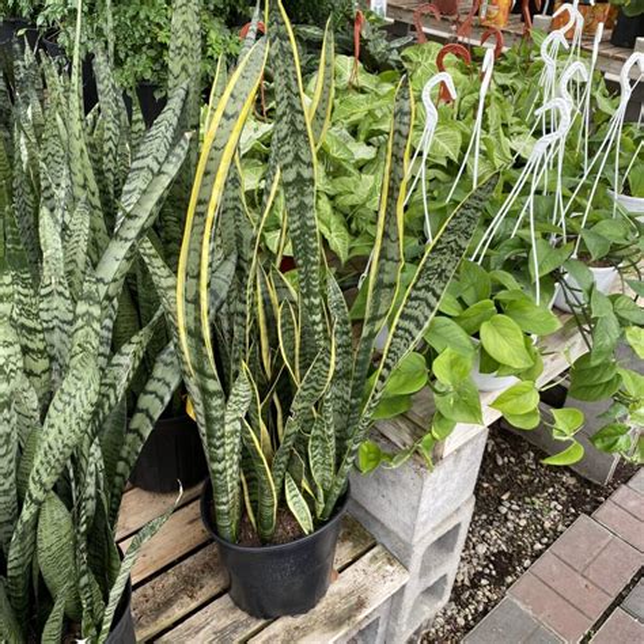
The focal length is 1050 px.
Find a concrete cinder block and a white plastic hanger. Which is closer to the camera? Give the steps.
Concrete cinder block: at (415, 495), depth ≈ 210.7 cm
White plastic hanger: at (428, 141), depth ≈ 189.8 cm
Depths: 189.8 < 210.7
Answer: white plastic hanger
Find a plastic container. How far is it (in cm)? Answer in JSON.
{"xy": [279, 567], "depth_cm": 188.2}
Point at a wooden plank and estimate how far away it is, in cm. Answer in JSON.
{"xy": [169, 542], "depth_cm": 210.8}
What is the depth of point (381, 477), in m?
2.19
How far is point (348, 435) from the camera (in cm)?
188.9
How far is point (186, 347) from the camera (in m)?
1.55
